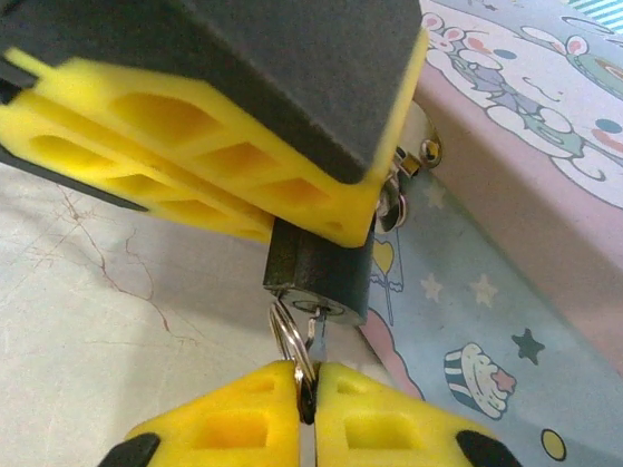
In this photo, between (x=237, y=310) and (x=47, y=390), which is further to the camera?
(x=237, y=310)

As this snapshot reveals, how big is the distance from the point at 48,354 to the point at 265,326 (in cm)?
5.7

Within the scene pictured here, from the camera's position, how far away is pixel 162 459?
59 millimetres

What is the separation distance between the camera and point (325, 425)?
0.07 m

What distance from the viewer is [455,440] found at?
0.208ft

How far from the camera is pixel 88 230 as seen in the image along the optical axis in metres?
0.14

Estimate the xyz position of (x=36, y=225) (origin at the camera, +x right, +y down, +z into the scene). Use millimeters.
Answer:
(-86, -2, 134)

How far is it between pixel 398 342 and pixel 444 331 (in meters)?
0.02

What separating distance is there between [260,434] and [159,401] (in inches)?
1.90

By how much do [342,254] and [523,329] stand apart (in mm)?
42

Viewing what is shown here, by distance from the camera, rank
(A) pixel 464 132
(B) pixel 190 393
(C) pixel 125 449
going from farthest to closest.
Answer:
(B) pixel 190 393 > (A) pixel 464 132 > (C) pixel 125 449

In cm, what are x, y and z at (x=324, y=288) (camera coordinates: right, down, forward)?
(0.2, 0.9, 7.7)

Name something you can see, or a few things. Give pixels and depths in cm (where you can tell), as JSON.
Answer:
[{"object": "thin grey key", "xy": [318, 338]}, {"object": "black padlock", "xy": [317, 276], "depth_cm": 7.7}]

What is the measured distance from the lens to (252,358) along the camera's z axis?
12.4 cm

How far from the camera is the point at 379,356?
13.1cm

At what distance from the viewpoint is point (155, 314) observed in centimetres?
12.5

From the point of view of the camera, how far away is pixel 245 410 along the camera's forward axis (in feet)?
0.24

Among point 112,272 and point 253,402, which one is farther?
point 112,272
